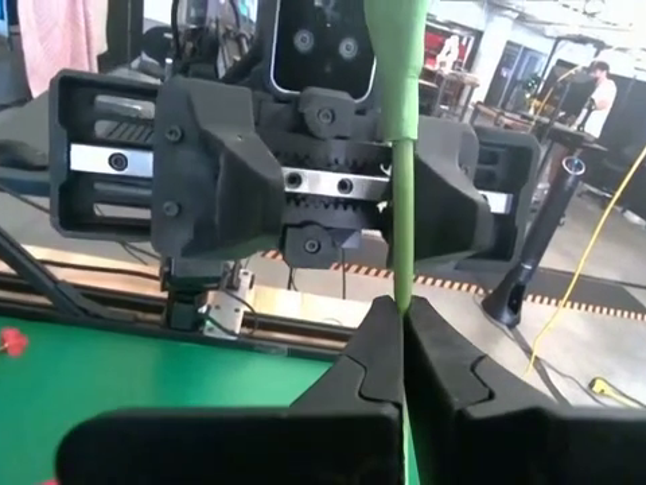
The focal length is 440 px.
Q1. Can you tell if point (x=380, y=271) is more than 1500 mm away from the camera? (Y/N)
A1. Y.

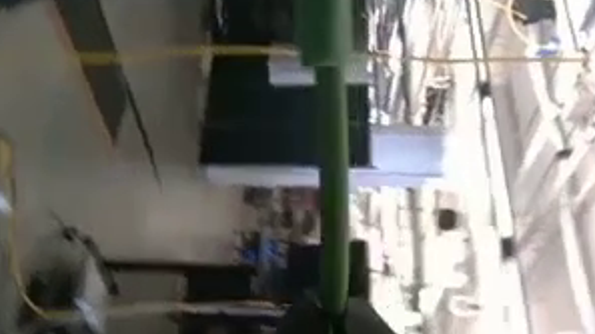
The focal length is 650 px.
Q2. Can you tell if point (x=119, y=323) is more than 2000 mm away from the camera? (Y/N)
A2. Y.

